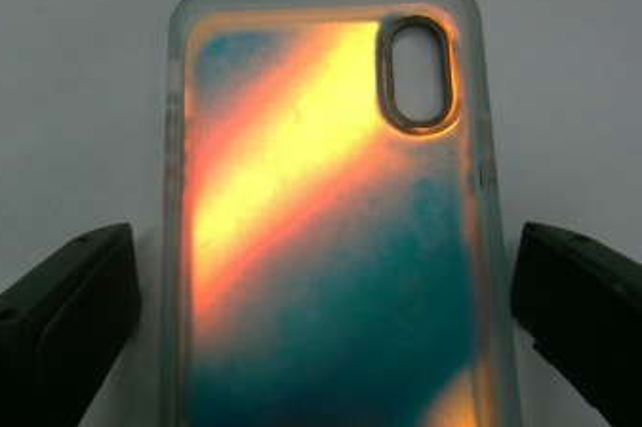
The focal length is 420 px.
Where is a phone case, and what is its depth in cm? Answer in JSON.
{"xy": [328, 244], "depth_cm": 10.9}
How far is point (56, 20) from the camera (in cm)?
11.5
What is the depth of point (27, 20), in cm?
11.5
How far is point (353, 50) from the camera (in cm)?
11.5
